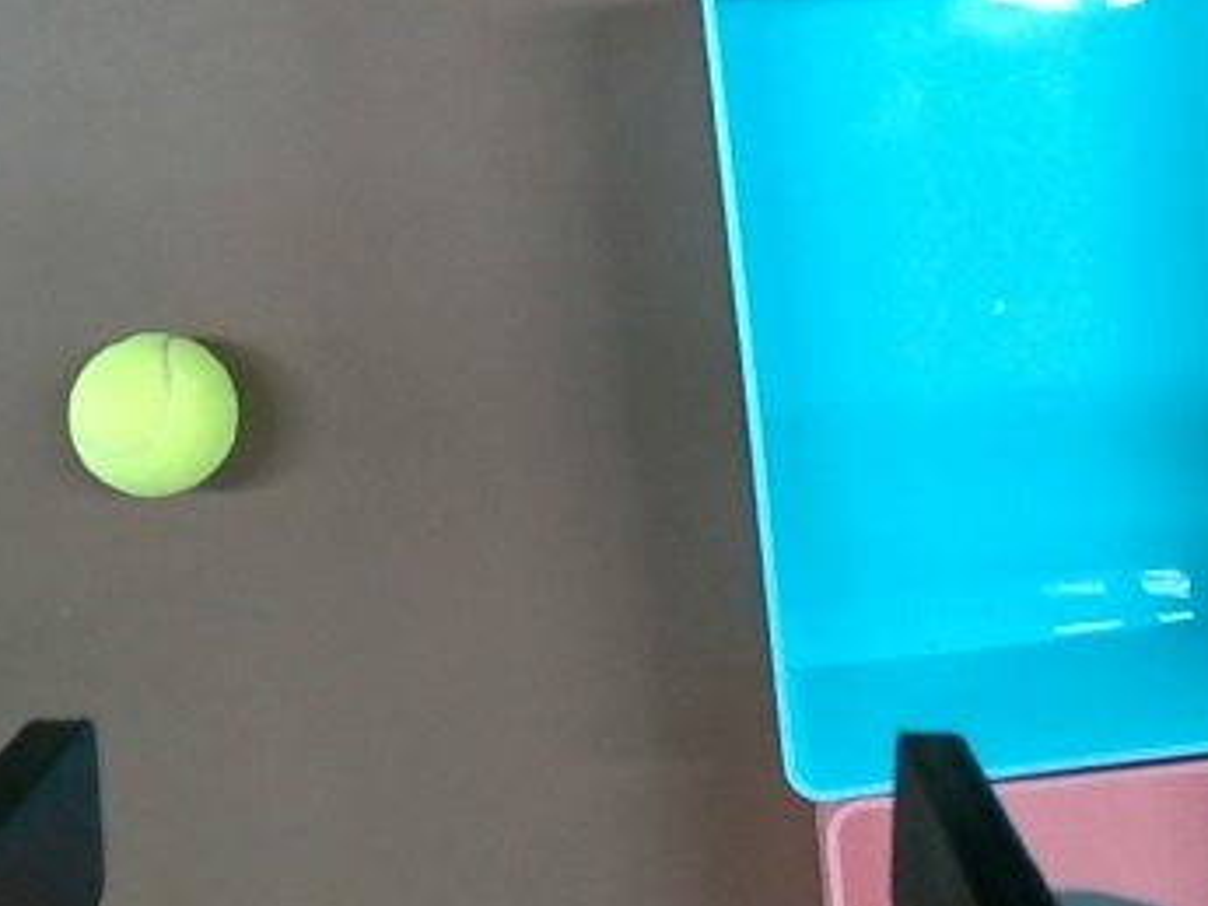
Prompt: Do you know how wide the tennis ball at pixel (x=155, y=400) is? (Unit: metres)
Response: The width across the tennis ball at pixel (x=155, y=400) works out to 0.065 meters.

Prompt: The blue bin at pixel (x=1059, y=176) and the tennis ball at pixel (x=155, y=400): distance? (Unit: metres)
Response: The 3D distance between the blue bin at pixel (x=1059, y=176) and the tennis ball at pixel (x=155, y=400) comes to 0.392 meters.

